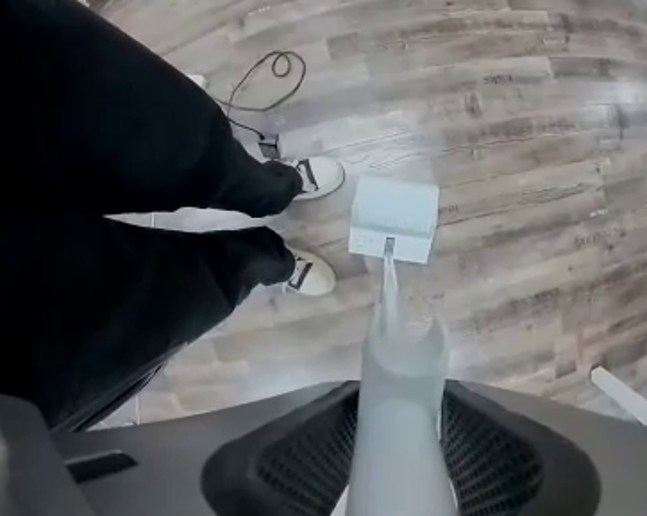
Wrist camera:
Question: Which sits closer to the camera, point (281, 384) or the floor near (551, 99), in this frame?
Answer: the floor near (551, 99)

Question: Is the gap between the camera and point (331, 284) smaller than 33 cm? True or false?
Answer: false

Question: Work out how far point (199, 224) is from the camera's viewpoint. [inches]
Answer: 37.7 in

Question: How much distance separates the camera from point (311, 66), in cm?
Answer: 77.1 cm

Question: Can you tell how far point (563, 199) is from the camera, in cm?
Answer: 63.2 cm

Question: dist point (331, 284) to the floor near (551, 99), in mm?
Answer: 956 mm

